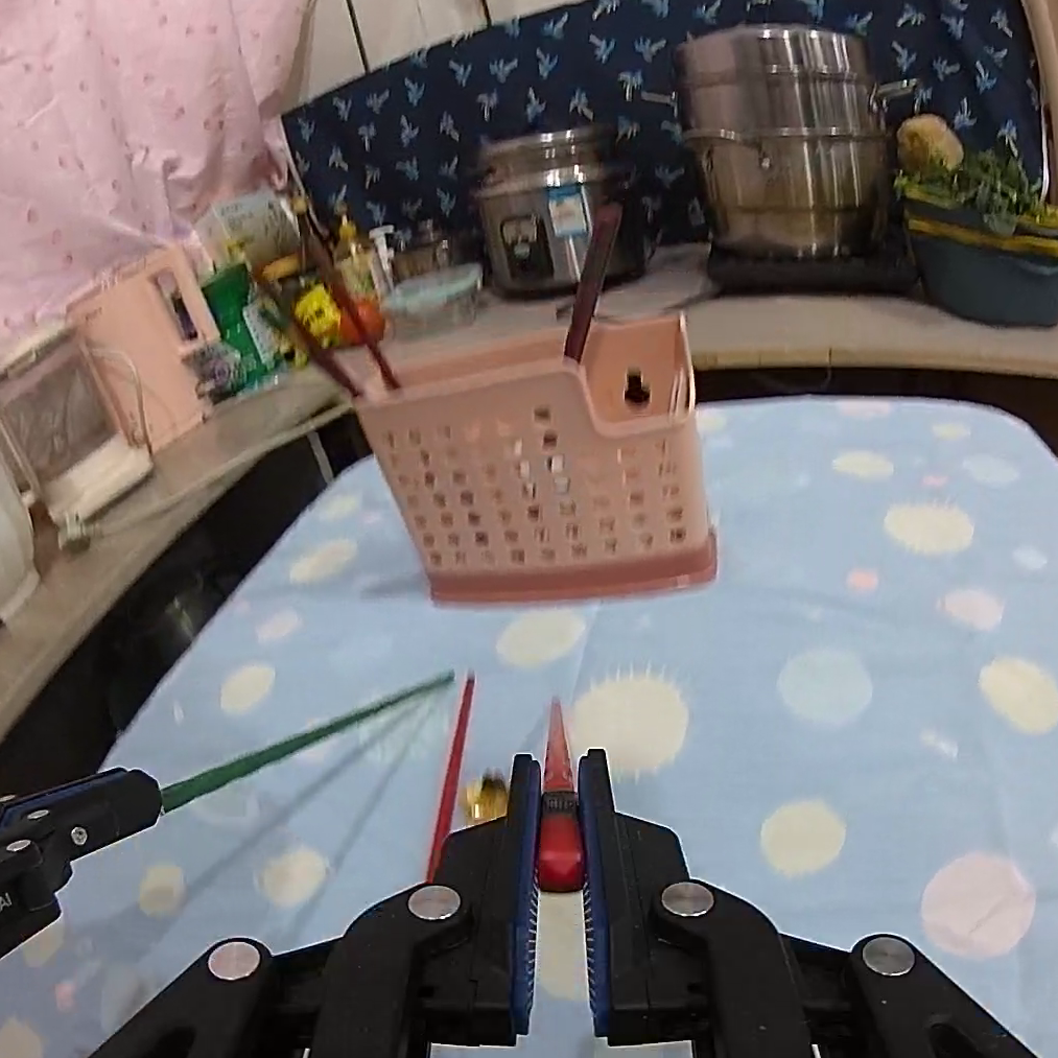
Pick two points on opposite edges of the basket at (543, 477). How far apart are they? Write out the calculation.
True size ≈ 16.0 cm
Edges: (517, 337), (555, 600)
Apparent size = √((555 - 517)² + (600 - 337)²) = 266 px
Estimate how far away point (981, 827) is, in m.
0.21
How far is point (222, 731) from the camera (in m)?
0.37
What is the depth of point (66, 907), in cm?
27.6
